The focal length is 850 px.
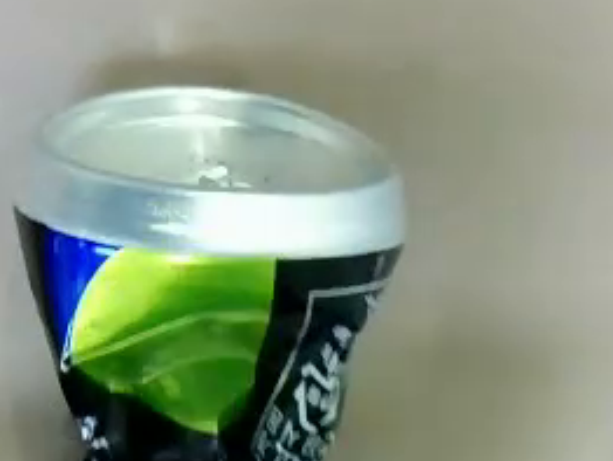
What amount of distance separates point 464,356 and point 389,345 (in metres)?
0.015

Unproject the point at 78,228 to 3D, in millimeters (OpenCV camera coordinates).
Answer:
(-27, -1, 99)

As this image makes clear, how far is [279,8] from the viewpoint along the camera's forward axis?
126 mm

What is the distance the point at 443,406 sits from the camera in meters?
0.155

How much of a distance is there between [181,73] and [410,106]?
3.6 cm

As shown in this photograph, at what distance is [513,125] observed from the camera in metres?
0.139

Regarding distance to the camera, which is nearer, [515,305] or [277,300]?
[277,300]

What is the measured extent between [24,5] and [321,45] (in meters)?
0.045

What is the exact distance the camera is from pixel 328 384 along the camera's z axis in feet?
0.357

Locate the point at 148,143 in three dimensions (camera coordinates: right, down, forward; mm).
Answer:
(-20, -11, 109)

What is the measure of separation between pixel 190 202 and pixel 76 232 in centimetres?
1.4

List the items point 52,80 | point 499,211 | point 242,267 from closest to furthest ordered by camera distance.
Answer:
point 242,267 < point 52,80 < point 499,211

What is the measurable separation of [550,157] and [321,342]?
0.197 ft

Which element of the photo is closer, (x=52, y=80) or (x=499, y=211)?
(x=52, y=80)

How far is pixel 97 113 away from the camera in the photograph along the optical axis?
113 mm

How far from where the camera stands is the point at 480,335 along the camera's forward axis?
0.151 m

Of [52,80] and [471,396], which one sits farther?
[471,396]

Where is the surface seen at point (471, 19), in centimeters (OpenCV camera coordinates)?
(2.7, -3.4, 13.2)

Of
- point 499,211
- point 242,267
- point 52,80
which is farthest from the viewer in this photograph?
point 499,211

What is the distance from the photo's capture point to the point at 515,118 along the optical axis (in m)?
0.139

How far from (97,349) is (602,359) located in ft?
0.330

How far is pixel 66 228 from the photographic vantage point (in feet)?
0.325

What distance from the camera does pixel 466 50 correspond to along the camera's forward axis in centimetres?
13.3
